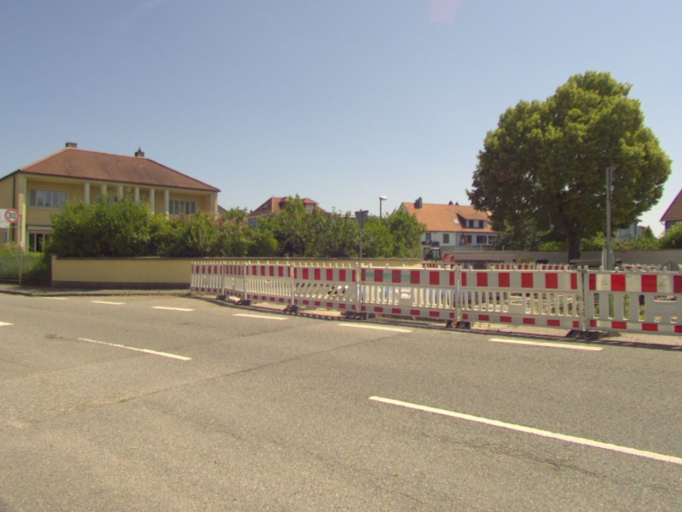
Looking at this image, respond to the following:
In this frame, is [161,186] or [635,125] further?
[161,186]

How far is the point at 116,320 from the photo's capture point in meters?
11.3

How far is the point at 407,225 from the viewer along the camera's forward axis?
27.2 m

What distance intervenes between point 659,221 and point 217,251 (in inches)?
2395

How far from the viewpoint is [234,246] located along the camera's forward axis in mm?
20447

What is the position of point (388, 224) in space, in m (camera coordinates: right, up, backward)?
(2.48, 1.64, -29.07)

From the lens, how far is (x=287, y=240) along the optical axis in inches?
847

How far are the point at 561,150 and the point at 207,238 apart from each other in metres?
21.5

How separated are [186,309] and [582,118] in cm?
2733

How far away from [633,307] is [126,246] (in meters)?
16.6

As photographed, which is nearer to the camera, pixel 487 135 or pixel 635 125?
pixel 635 125

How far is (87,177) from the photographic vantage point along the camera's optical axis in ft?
125

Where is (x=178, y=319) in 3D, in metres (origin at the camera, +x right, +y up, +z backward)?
(-3.41, -1.29, -11.32)

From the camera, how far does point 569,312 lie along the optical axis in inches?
466

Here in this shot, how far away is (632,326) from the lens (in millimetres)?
8566

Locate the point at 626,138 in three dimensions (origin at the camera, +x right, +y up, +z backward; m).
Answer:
(16.02, 6.45, -31.62)

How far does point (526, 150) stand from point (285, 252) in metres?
18.6

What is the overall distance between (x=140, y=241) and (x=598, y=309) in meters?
15.7

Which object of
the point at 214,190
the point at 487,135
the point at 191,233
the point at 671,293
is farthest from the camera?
the point at 214,190

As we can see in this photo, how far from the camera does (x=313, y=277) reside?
12.4 m

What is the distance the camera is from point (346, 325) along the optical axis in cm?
1034

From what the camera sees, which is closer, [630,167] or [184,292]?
[184,292]

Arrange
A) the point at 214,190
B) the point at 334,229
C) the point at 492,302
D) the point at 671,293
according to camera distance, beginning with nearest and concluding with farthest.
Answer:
the point at 671,293 → the point at 492,302 → the point at 334,229 → the point at 214,190
